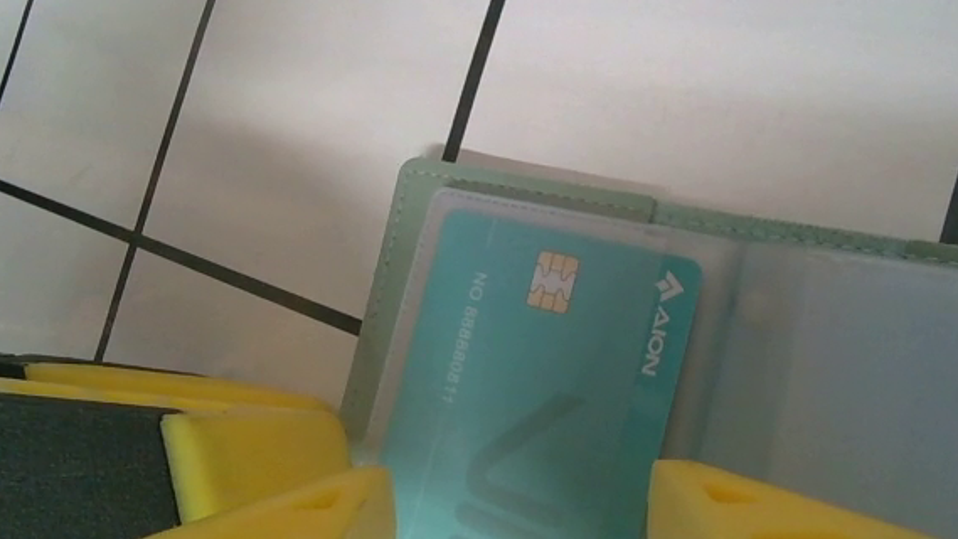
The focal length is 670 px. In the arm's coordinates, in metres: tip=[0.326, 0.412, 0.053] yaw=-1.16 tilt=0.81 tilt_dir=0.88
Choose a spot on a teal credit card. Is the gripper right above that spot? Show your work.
Teal credit card: pixel (546, 342)
Going straight down, the gripper lands at: (592, 478)
Error right in the image ~ -0.008 m
Error up in the image ~ 0.024 m
Image right, in the arm's axes = (cos(yaw), sin(yaw)) = (cos(-1.16), sin(-1.16)) = (0.399, -0.917)
Image up, in the arm's axes = (-sin(yaw), cos(yaw)) = (0.917, 0.399)
Move = error right * image right + error up * image up = -0.008 * (0.399, -0.917) + 0.024 * (0.917, 0.399) = (0.019, 0.017) m
New position = tip + move = (0.326, 0.412) + (0.019, 0.017) = (0.345, 0.429) m
Distance to move = sqrt(0.019**2 + 0.017**2) = 0.025 m
Lined up (within 0.02 m)? 0.025 >= 0.02, so no
